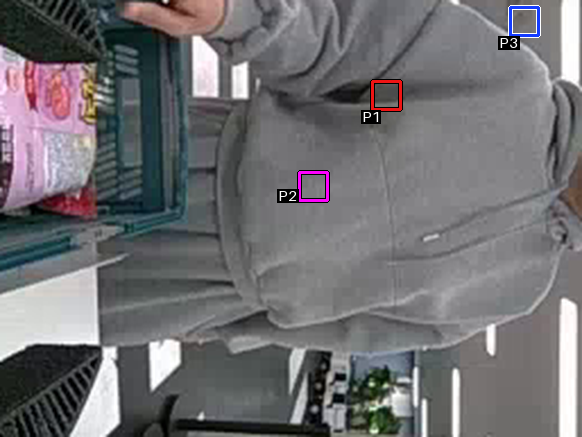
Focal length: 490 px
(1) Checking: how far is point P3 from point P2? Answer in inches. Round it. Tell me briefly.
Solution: approx 206 in
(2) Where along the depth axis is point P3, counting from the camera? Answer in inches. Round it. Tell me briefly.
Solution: Estimated at 192 in.
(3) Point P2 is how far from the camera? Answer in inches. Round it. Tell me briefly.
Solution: Close to 25 in.
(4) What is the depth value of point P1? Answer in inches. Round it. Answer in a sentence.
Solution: I'd estimate 26 in.
